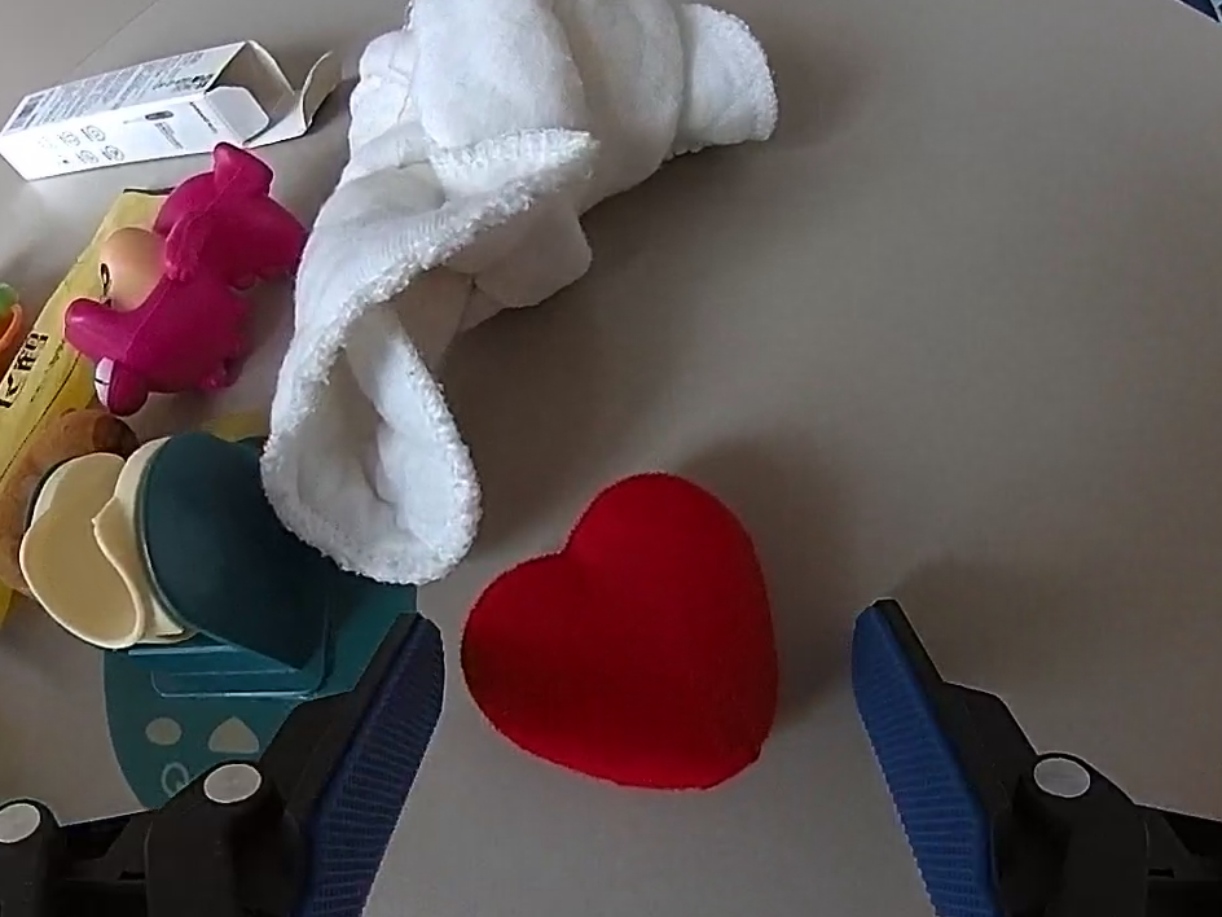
- Any idea how wide the red heart is? Tell me briefly.
- Maybe 4.4 cm.
